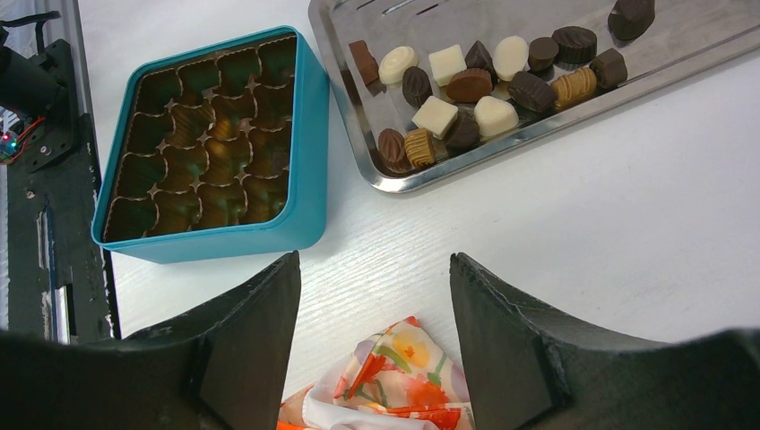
Query: Turning the photo upside down by flipping it top to bottom, on which side would the tray at [703, 31] appear, right or left?
Result: right
Query: Is the teal box at [199, 203] farther from the left or right edge of the photo?
Result: right
